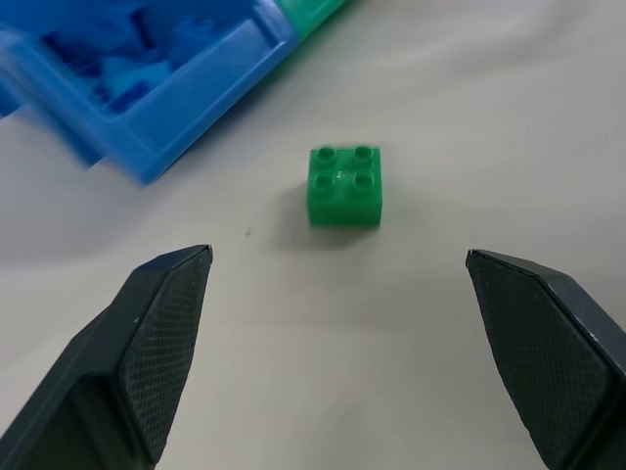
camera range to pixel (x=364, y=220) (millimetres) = 166
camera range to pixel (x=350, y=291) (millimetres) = 150
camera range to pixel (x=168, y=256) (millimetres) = 85
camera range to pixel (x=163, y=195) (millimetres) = 192
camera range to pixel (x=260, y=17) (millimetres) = 198
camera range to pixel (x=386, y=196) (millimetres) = 174
